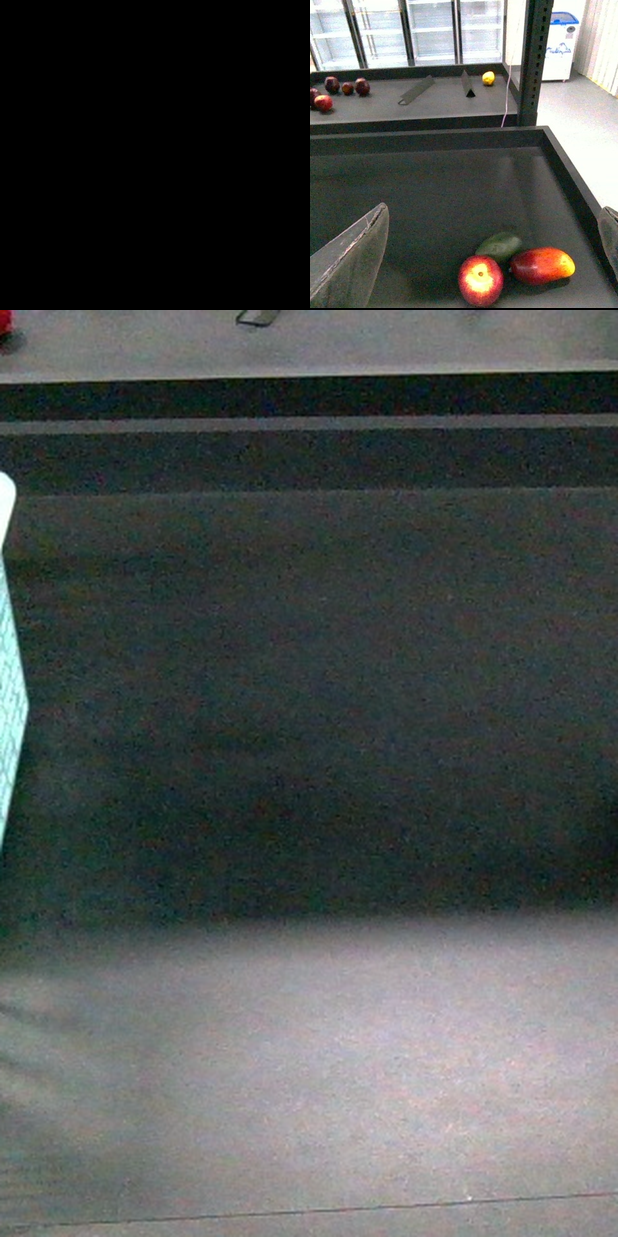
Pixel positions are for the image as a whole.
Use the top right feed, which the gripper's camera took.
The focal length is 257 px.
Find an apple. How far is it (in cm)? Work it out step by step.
Pixel: (480, 280)
Opposite edges: (458, 281), (503, 281)
Size in the image = 503 - 458 = 45 px
Physical size: about 7.8 cm
Depth = focal length * physical size / size in the image = 257 * 7.8 / 45 = 44.5 cm
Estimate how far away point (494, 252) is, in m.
0.50
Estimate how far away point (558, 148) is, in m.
0.78
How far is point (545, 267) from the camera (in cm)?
46.2
